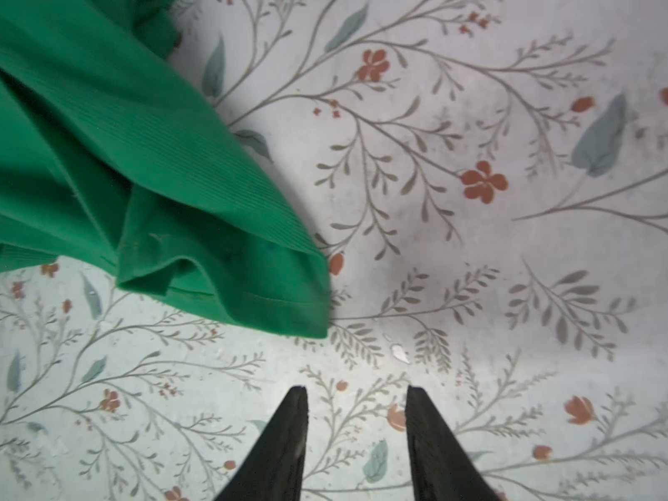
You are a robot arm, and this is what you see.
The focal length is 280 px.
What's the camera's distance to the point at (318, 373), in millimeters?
154
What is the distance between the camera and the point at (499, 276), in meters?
0.124
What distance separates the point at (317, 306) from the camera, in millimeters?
147
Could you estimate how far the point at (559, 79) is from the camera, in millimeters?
112
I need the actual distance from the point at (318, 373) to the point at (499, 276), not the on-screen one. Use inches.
4.1
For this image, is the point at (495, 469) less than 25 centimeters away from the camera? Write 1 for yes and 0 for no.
1
